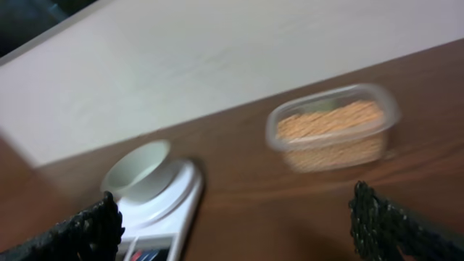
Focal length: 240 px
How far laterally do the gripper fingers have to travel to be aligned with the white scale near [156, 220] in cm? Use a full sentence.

For the fingers to line up with the white scale, the hand should shift 10.8 cm left.

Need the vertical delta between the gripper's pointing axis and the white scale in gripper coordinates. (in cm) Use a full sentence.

In the end effector frame, the vertical misalignment between the approach axis and the white scale is 19.3 cm down.

